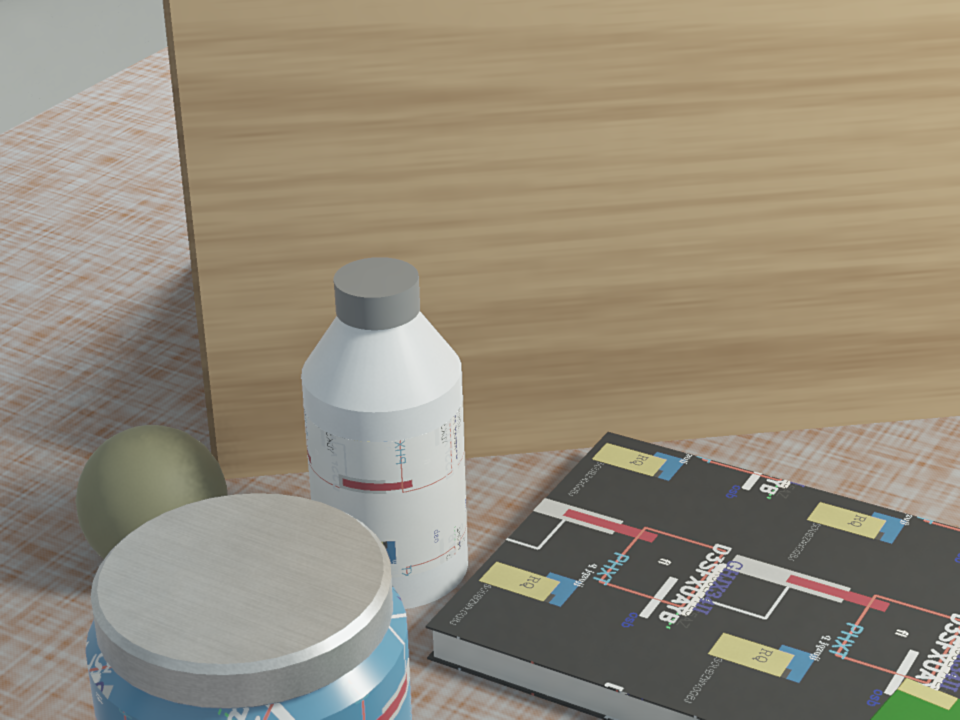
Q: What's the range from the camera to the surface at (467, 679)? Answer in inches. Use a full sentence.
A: Looking through the camera, the surface at (467, 679) is about 28.8 inches away.
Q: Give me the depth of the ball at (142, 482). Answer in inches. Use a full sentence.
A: Relative to the camera, the ball at (142, 482) sits at a depth of 29.8 inches.
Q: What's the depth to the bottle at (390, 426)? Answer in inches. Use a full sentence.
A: The distance from the camera to the bottle at (390, 426) comes out to 28.7 inches.
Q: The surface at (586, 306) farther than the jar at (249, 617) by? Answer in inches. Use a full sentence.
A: Relative to the jar at (249, 617), the surface at (586, 306) is further back by 10.6 inches.
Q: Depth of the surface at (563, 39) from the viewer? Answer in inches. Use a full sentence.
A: The range from the camera to the surface at (563, 39) is 30.2 inches.
